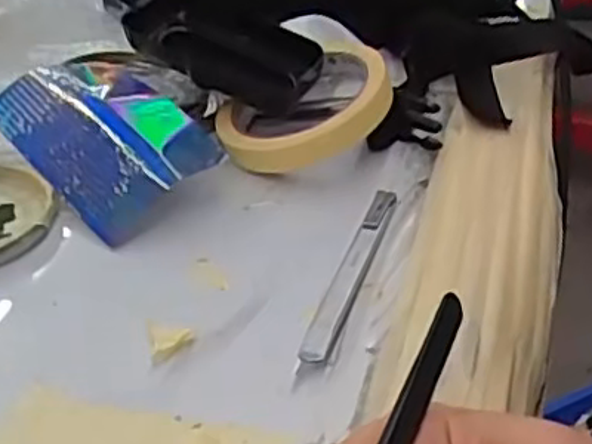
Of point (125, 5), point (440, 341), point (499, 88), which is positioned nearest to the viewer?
point (440, 341)

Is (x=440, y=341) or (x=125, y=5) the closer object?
(x=440, y=341)

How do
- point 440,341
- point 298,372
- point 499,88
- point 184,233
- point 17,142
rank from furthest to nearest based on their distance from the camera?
point 499,88 > point 17,142 > point 184,233 > point 298,372 > point 440,341

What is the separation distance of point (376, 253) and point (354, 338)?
0.182 ft

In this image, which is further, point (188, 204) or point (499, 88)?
point (499, 88)

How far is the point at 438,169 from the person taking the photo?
0.460 metres

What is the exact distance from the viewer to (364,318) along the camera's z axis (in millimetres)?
372

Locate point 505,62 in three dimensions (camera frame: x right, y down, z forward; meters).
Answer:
(0.128, -0.096, 0.523)

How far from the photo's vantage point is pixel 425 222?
1.389 ft

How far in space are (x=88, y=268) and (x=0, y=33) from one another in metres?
0.254

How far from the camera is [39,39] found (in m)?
0.598

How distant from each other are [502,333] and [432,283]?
4.2cm

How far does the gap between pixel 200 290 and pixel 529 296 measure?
0.148m

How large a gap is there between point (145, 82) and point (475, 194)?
192 mm

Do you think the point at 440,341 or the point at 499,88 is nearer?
the point at 440,341

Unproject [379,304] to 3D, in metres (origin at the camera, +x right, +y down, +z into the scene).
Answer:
(0.037, 0.037, 0.379)

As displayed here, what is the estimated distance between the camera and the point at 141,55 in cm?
52.0

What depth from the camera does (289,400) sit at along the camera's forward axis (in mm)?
335

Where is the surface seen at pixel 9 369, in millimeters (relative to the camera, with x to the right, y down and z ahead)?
(-113, 59, 354)

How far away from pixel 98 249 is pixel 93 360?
2.91 inches

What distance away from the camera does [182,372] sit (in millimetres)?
352

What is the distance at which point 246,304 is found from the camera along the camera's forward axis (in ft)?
1.256

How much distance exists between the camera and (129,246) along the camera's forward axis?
0.418 metres
